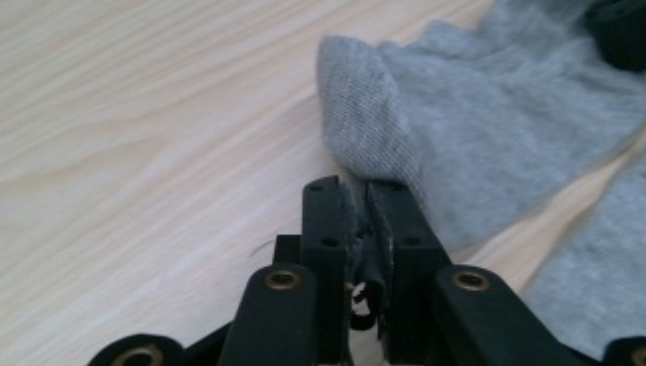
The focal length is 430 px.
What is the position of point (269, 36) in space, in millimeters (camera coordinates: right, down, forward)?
(-23, -64, 189)

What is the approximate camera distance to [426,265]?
0.076 m

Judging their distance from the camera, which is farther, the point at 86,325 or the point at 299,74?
the point at 299,74

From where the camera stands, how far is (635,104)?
0.156 meters

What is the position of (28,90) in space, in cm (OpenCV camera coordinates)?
(-12.5, -3.9, 18.2)

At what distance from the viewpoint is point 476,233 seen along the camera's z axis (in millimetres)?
135

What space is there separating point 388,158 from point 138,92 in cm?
11.8

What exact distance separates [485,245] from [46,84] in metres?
0.186

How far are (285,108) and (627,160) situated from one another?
0.398ft

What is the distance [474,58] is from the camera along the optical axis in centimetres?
16.8

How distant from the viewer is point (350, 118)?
0.115m

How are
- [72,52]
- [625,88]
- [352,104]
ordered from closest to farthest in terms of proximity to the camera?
1. [352,104]
2. [625,88]
3. [72,52]

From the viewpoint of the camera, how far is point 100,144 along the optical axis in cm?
16.4

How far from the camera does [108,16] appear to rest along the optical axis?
20.3cm

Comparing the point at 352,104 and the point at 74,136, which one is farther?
the point at 74,136

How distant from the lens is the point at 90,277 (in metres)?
0.137

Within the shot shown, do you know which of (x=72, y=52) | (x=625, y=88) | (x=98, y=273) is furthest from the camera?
(x=72, y=52)

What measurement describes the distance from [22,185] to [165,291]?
7.4 cm

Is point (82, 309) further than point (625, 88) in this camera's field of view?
No

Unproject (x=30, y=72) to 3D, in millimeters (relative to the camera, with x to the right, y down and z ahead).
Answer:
(-128, -48, 187)

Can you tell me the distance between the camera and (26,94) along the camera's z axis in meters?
0.180

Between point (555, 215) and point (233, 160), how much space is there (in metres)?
0.110
